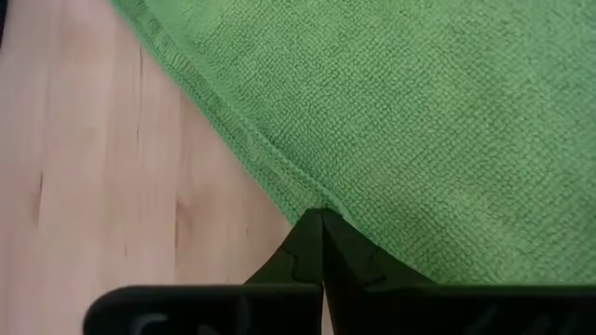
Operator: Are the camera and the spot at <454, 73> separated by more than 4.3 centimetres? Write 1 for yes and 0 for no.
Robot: 1
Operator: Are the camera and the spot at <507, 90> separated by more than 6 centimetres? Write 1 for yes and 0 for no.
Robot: 1
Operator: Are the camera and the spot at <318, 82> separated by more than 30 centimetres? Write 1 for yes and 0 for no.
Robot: 0
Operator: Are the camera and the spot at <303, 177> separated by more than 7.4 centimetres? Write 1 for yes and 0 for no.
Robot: 1
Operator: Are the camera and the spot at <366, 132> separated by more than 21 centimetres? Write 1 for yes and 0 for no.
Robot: 0
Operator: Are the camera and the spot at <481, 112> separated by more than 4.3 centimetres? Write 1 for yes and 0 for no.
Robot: 1
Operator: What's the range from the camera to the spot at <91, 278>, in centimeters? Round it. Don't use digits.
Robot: Fourteen centimetres
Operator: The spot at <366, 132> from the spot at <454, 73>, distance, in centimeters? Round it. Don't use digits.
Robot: Four centimetres
